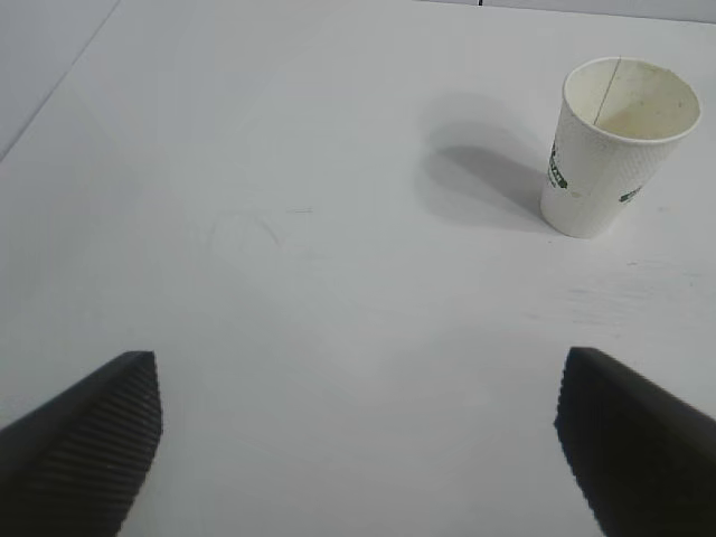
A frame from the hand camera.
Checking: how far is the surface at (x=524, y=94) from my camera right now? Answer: 56.7 cm
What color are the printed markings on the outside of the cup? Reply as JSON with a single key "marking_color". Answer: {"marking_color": "green"}
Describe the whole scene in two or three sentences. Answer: A white paper cup stands upright near the top right of a mostly bare, pale tabletop with some faint scuffs. The cup casts a shadow to its left. Two dark gripper fingers reach in from the lower left and lower right edges.
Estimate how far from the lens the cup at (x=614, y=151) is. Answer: 36.7 cm
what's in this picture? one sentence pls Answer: A wrist-camera view of a pale table with a single white paper cup on it and two dark gripper fingers at the lower edges.
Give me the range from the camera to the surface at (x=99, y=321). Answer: 41.5 cm
